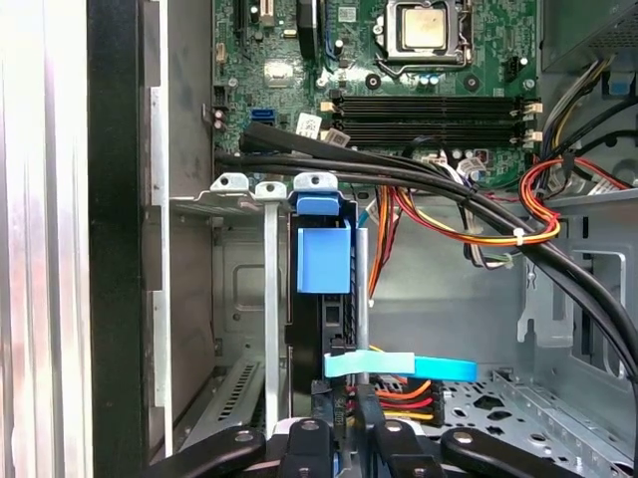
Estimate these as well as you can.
| pixel x=76, y=343 depth estimate | 31.7 cm |
| farther from viewpoint the disk at x=323, y=289 vs pixel x=194, y=49 | Pixel x=194, y=49 |
| larger camera distance pixel x=28, y=280 or pixel x=93, y=98 | Pixel x=28, y=280 |
| depth reading for pixel x=53, y=95 | 31.2 cm |
| camera depth of pixel x=73, y=330 | 31.6 cm |
| camera range to pixel x=513, y=381 | 30.5 cm |
| range pixel x=28, y=280 to the disk at x=323, y=289 | 28.5 cm |
